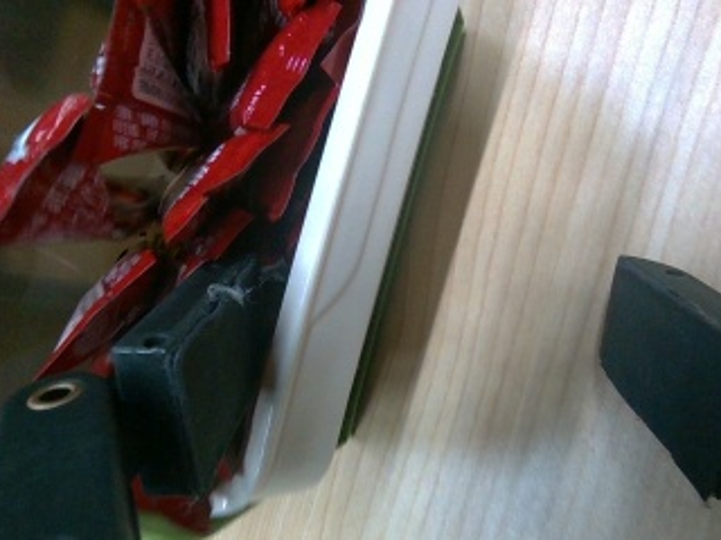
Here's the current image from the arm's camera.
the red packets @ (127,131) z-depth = 0.08 m
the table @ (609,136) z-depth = 0.12 m
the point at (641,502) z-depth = 0.10 m
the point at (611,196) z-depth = 0.11 m
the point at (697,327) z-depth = 0.07 m
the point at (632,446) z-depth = 0.10 m
